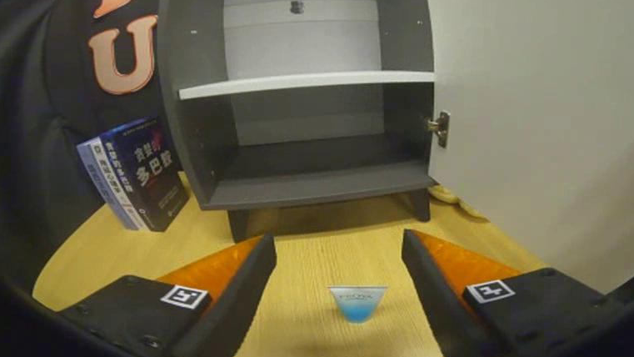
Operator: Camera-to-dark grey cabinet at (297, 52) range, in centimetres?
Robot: 58.0
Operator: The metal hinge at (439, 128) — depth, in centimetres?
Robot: 39.8
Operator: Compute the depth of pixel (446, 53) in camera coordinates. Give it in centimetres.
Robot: 33.1
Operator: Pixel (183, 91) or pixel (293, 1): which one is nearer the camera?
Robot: pixel (183, 91)
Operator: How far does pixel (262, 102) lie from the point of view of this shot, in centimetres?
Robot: 64.6
